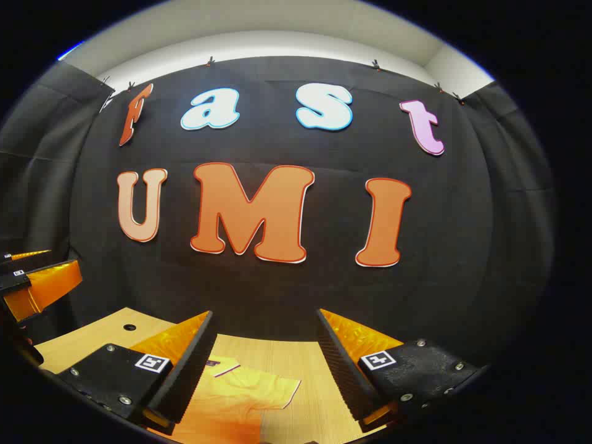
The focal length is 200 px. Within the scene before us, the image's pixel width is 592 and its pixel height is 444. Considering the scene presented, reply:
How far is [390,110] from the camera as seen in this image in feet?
1.803

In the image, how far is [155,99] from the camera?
0.498 meters

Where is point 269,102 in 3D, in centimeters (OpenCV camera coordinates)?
(-6.6, -43.9, 52.9)

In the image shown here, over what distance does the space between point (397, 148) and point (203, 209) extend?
654mm

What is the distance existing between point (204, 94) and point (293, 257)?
0.704 metres

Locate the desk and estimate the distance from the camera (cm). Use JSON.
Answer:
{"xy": [290, 351], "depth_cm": 53.0}

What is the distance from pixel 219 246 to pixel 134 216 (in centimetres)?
35.5

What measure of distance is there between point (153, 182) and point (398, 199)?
78.8cm

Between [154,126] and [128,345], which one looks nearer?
[128,345]

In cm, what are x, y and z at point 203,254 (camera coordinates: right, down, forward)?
(-27.8, 11.5, 55.0)

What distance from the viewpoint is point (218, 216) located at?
537 mm

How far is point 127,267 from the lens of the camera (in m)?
0.535

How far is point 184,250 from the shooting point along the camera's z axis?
546 millimetres

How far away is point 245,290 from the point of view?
22.35 inches

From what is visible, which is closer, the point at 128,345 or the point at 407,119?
the point at 128,345

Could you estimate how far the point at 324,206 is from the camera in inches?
21.53

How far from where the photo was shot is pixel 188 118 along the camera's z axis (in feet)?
1.693
